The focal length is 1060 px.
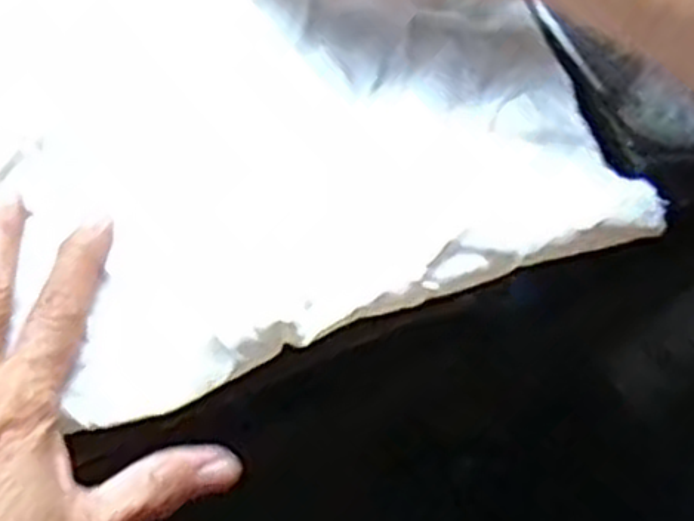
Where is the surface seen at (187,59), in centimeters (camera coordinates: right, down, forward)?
(-6.5, -8.1, 42.8)

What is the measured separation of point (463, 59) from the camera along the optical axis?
418 mm

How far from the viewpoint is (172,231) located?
395mm

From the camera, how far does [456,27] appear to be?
0.430 meters

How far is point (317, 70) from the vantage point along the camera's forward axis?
42.4 centimetres

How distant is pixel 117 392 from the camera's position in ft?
1.179

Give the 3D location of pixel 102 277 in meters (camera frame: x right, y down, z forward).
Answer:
(-0.086, 0.006, 0.369)

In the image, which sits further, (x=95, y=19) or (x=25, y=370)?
(x=95, y=19)

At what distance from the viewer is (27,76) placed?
418mm

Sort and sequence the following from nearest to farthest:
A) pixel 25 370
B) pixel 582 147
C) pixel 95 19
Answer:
pixel 25 370 → pixel 582 147 → pixel 95 19

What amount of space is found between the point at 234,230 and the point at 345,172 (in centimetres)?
4.7

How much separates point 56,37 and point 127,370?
0.150 m

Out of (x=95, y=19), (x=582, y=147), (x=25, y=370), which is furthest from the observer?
(x=95, y=19)

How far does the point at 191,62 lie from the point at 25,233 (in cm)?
10.0

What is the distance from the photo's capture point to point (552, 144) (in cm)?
38.7

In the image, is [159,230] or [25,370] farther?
[159,230]

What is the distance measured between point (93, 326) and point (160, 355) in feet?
0.085

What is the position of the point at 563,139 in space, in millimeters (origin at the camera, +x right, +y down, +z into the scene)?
(73, -41, 388)

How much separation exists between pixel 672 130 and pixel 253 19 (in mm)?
163

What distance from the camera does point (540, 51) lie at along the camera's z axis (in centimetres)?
41.4

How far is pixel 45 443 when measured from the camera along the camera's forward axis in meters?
0.326

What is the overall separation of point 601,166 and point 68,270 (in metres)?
0.187

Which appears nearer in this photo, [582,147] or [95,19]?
[582,147]
